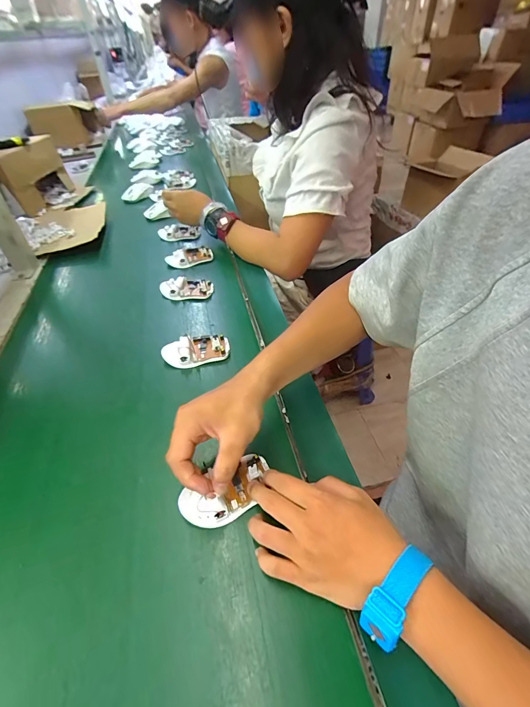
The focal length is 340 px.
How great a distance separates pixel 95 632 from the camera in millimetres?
284

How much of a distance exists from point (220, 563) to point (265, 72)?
87.5 cm

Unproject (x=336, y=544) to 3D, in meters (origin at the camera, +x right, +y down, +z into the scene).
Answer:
(0.056, 0.151, 0.269)

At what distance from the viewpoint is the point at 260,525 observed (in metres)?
0.299

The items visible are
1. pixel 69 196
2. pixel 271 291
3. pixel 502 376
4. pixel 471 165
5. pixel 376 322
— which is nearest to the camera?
pixel 502 376

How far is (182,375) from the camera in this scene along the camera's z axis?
49.2 cm

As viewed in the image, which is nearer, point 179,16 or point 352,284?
point 352,284

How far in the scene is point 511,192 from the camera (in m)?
0.232

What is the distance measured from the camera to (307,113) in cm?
60.9

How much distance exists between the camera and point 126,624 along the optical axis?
0.287 meters

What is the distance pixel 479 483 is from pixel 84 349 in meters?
0.595

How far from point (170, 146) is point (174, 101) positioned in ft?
1.022

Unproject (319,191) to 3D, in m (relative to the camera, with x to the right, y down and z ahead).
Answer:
(0.099, -0.293, 0.617)

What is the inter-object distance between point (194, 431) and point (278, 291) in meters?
0.712

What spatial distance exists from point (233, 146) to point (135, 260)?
552mm

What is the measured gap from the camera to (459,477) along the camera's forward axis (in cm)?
34.4

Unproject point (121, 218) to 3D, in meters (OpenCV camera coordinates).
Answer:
(-0.383, -0.363, 0.911)

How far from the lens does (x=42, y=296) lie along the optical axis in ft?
2.161

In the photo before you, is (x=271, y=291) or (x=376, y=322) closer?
(x=376, y=322)

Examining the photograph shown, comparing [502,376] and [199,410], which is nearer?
[502,376]

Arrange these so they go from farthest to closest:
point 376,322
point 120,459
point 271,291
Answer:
point 271,291, point 120,459, point 376,322

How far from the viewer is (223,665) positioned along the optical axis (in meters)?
0.263

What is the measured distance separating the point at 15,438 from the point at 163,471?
23.8 centimetres
